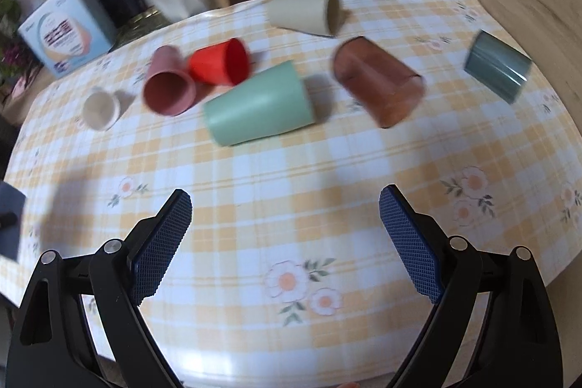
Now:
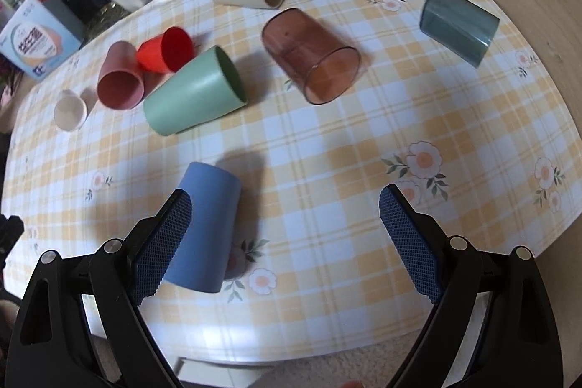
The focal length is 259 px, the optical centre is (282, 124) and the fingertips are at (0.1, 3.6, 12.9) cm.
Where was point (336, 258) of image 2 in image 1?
[401, 275]
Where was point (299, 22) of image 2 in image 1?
[371, 50]
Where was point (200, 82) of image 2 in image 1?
[270, 96]
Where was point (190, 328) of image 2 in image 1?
[234, 356]
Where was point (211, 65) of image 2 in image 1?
[286, 79]
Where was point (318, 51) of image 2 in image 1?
[391, 77]
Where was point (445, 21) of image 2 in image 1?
[486, 61]
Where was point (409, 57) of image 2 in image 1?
[456, 92]
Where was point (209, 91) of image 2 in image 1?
[279, 105]
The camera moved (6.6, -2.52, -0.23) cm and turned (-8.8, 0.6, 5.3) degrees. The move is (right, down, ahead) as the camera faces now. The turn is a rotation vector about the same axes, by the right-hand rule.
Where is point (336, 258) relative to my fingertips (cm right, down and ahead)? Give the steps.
Same point in image 1: (401, 275)
Lens distortion: too large to triangulate
Depth ≈ 20.1 cm
Right of the camera ≈ 4.7 cm
Down from the camera ≈ 11.7 cm
Offset = (right, down, depth) - fingertips = (4.7, 11.7, 20.1) - (0.1, 3.6, 12.9) = (4.6, 8.1, 7.2) cm
Between the fingers? no
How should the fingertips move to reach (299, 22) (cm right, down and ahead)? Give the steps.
Same point in image 1: (371, 50)
Lens distortion: too large to triangulate
Depth ≈ 24.4 cm
Right of the camera ≈ 1.6 cm
Down from the camera ≈ -10.1 cm
Offset = (right, down, depth) - fingertips = (1.6, -10.1, 24.4) - (0.1, 3.6, 12.9) = (1.5, -13.7, 11.5) cm
Between the fingers? no
